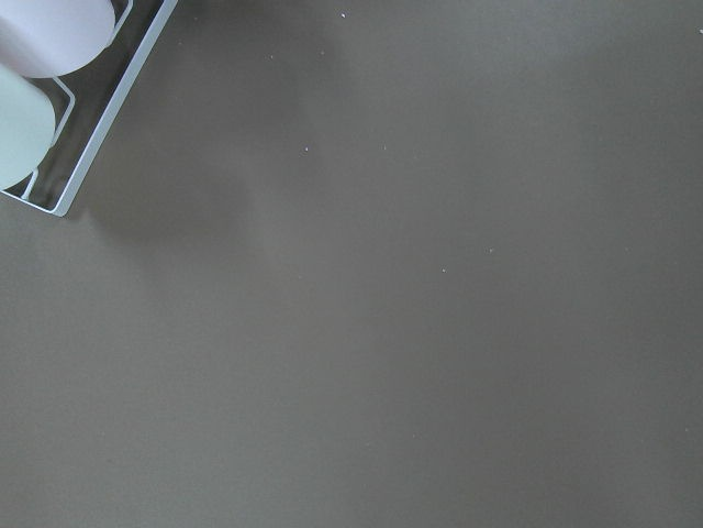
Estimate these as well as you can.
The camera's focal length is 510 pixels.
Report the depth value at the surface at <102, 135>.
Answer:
Roughly 37.7 cm.
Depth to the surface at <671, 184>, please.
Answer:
Roughly 39.2 cm.
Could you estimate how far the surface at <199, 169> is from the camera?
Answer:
Roughly 37.9 cm.
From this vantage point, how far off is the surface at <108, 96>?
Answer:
Roughly 37.8 cm.
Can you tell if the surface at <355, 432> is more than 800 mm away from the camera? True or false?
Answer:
False.
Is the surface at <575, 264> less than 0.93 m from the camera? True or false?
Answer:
True.
